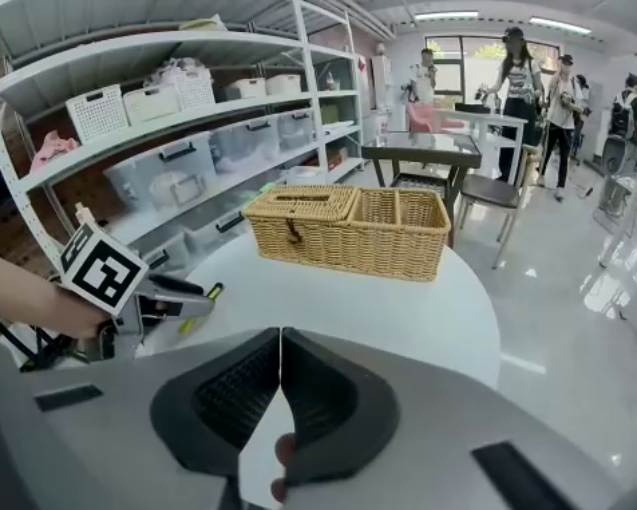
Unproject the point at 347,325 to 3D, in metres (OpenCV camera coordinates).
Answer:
(0.037, 0.089, 0.254)

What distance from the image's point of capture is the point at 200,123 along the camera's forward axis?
1185 millimetres

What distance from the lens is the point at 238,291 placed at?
311mm

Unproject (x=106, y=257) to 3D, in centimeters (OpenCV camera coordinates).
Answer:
(-19.0, 0.7, 12.4)

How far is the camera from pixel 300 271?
337 mm

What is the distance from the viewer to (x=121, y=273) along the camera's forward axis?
0.140 metres

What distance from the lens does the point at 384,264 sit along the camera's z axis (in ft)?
0.962

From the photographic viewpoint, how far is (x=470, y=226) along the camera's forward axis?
1461 mm

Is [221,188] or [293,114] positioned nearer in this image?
[221,188]

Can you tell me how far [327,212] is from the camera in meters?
0.278

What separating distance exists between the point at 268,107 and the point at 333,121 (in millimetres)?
916

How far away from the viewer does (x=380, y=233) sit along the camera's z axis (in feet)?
0.859

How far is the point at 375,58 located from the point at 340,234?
5147mm

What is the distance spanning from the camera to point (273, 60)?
140.3 cm

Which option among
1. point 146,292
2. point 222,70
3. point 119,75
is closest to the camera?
point 146,292

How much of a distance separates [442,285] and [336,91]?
2151 millimetres

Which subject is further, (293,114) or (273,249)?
(293,114)

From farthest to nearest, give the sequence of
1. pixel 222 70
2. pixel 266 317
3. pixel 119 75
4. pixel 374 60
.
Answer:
pixel 374 60 > pixel 222 70 > pixel 119 75 > pixel 266 317

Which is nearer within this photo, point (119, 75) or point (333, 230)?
point (333, 230)

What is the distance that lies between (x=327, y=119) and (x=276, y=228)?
2.294m

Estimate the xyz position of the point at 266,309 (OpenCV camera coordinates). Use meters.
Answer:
(-0.072, 0.080, 0.282)

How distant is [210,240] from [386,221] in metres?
0.919

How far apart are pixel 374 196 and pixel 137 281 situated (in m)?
0.368
